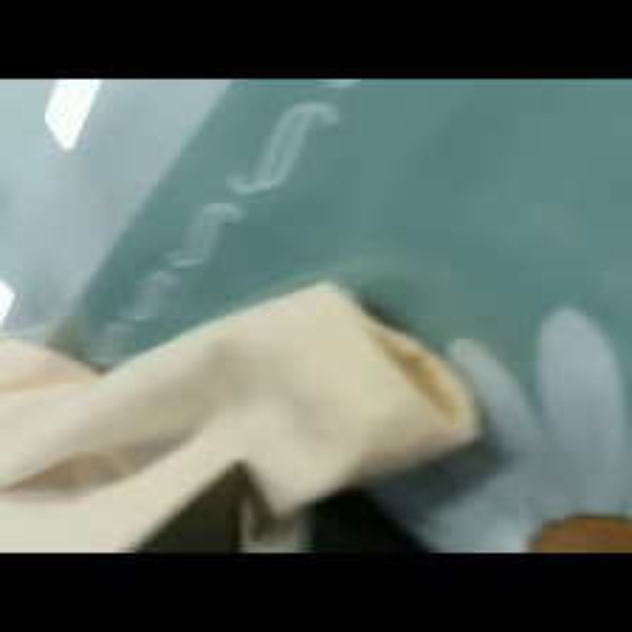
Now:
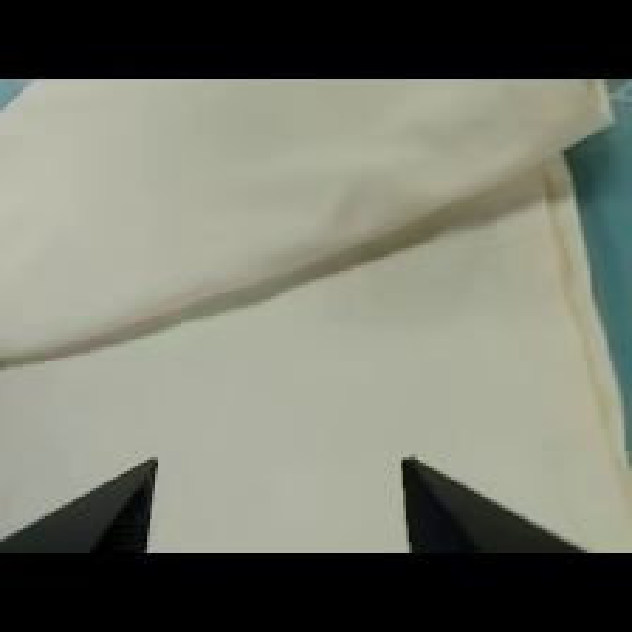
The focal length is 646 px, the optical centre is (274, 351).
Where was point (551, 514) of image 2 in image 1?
out of view
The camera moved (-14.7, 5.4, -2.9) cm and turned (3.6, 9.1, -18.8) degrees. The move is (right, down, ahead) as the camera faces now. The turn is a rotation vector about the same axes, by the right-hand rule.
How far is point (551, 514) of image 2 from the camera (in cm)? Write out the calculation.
Same point in image 1: out of view, so can't triangulate
Depth ≈ 23.7 cm
